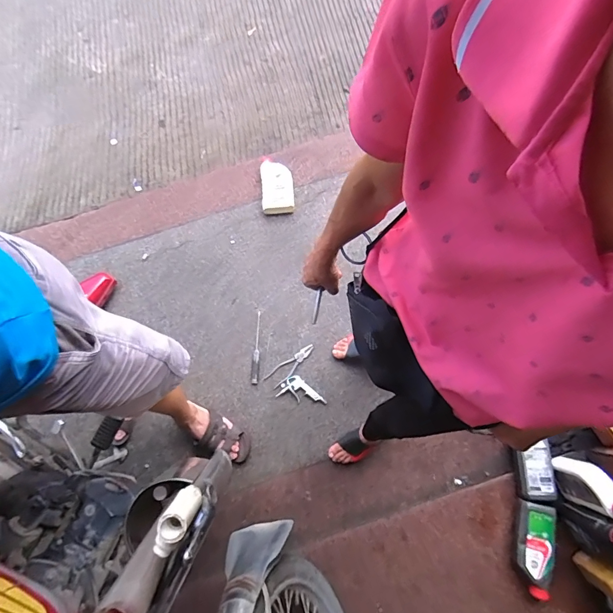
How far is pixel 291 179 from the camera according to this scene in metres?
1.501

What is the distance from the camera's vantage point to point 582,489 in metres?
1.066

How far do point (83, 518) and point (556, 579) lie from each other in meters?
1.325

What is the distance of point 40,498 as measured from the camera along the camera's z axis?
81.9 centimetres

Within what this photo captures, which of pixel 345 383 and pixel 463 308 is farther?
pixel 345 383

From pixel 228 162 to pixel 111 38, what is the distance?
1.090m

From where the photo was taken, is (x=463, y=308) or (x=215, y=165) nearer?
(x=463, y=308)

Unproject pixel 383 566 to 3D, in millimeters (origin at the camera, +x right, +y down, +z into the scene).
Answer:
(226, 756, 1151)

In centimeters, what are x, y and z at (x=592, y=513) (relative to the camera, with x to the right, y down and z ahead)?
(75.4, 54.3, 103.8)

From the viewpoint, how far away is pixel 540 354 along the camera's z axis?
1.030ft

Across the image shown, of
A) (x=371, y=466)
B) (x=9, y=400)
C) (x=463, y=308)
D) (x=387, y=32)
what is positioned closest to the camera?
(x=387, y=32)

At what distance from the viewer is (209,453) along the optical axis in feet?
3.948

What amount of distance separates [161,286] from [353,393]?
0.800m

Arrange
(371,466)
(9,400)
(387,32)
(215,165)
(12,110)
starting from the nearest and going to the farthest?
(387,32) < (9,400) < (371,466) < (215,165) < (12,110)

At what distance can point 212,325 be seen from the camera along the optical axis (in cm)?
137.9

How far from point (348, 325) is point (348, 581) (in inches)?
30.08

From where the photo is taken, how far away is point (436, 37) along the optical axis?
0.631ft

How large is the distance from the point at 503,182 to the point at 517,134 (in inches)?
2.17

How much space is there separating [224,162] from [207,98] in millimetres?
442

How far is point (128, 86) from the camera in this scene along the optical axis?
6.160 feet

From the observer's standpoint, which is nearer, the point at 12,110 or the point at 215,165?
the point at 215,165

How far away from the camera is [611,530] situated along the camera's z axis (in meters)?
0.970

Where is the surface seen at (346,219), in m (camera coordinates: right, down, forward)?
(0.052, -0.114, 0.499)
